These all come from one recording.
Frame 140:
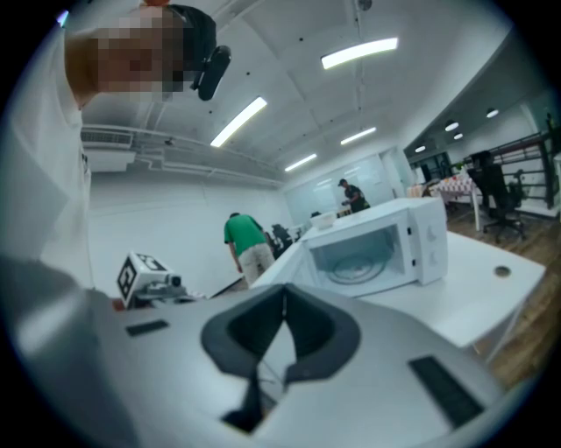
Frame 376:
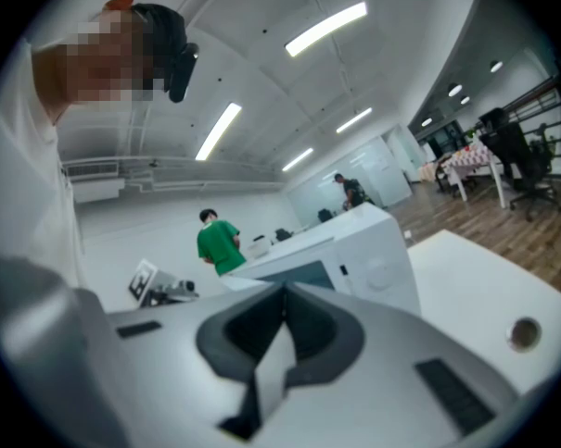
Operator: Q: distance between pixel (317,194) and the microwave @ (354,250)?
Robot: Best guess: 5.47 metres.
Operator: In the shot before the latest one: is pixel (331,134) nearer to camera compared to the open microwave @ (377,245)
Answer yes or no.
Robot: no
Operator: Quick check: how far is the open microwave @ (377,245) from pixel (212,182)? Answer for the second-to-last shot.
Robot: Looks like 3.93 metres.
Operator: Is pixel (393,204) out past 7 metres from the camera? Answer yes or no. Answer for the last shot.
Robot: no
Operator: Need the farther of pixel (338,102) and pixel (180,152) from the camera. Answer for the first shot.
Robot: It would be pixel (338,102).
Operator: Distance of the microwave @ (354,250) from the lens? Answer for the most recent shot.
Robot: 0.19 metres, roughly.
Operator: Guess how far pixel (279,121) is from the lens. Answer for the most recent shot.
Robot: Depth: 3.48 metres.
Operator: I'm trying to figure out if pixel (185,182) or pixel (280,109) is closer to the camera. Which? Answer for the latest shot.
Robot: Pretty sure it's pixel (185,182).
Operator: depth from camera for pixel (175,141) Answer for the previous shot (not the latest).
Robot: I'd estimate 1.60 metres.
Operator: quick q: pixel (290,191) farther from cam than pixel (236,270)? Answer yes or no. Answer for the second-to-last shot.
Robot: yes
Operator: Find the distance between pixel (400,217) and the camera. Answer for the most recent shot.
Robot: 2.75 metres from the camera.
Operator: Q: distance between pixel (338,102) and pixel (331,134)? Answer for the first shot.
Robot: Straight line: 1.49 metres.
